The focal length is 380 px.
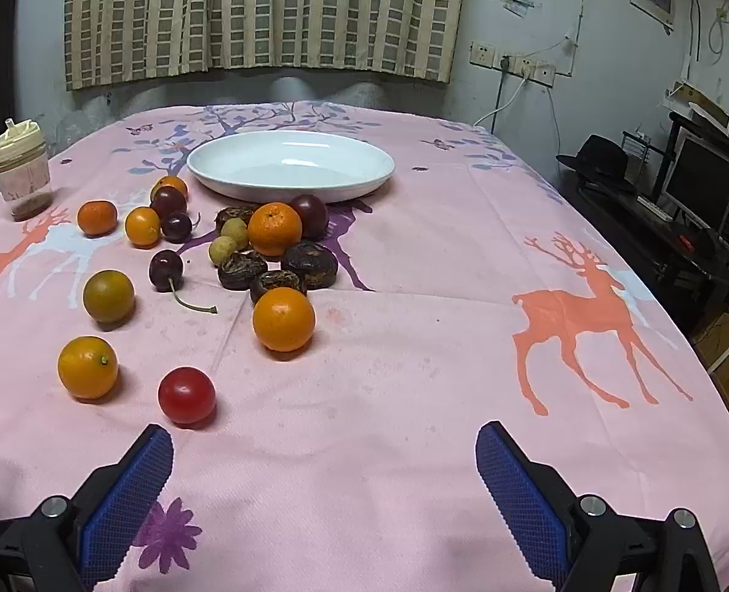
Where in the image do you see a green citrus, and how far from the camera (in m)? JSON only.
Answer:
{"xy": [109, 296], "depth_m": 0.207}

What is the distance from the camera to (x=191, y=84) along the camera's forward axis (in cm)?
111.6

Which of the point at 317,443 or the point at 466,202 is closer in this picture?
the point at 317,443

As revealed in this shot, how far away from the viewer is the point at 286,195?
1.146 feet

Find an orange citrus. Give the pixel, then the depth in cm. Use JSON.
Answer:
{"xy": [87, 367], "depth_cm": 15.6}

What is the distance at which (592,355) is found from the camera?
250 mm

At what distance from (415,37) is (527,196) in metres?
0.856

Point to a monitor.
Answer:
(712, 185)

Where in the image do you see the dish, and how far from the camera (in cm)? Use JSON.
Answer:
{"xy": [292, 168], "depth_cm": 47.7}

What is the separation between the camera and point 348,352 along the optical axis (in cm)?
22.8

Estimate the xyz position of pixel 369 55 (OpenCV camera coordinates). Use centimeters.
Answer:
(3.6, -80.6, 108.6)

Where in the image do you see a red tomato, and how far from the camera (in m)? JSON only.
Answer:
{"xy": [187, 395], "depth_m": 0.162}

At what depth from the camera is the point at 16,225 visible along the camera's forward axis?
0.325 meters

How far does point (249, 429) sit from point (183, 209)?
260mm

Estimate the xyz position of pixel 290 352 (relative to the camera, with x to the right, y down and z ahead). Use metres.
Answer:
(-0.044, 0.034, 0.222)

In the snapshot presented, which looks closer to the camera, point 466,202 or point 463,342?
point 463,342

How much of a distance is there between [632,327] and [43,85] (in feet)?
6.511

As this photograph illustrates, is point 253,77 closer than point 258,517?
No

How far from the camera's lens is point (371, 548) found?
0.409 ft

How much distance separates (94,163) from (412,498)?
0.646m

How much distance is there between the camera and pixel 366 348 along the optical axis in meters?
0.232

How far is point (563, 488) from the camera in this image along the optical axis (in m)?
0.071
